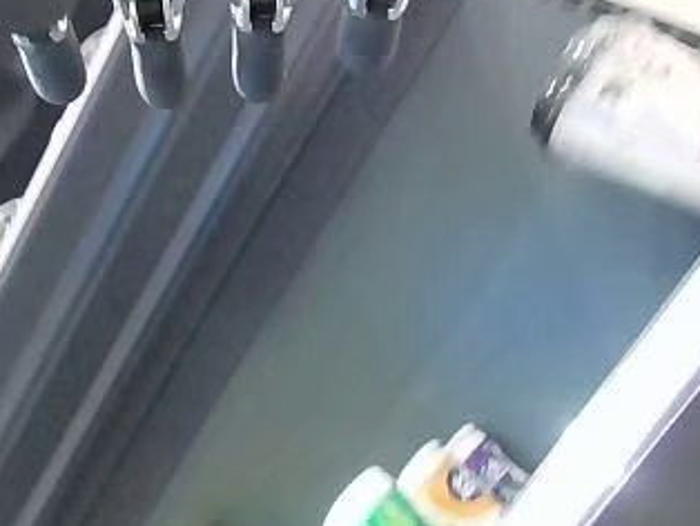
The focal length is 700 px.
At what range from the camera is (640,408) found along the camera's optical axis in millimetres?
319

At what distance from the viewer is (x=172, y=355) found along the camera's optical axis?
0.66 m

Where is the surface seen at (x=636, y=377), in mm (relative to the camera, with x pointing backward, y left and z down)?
(-314, -110, 44)

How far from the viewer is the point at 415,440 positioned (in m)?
0.54

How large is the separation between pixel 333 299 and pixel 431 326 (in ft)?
0.28

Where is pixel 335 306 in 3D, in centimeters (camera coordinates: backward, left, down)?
(-59.0, 1.3, 3.5)

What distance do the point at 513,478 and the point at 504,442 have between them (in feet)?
0.14

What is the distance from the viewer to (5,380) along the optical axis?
1.874 ft

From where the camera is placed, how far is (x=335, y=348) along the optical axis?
1.918 feet

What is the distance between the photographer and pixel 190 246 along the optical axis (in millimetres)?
611

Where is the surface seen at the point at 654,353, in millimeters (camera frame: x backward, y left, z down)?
(-311, -116, 34)

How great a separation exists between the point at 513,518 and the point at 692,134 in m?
0.19

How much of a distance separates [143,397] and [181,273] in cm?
13.3

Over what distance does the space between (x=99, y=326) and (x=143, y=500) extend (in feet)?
0.58

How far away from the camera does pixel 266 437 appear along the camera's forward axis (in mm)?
604

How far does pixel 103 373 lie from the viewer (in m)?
0.62

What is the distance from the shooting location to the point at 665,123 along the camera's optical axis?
1.163 feet

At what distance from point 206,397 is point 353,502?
22.0 centimetres
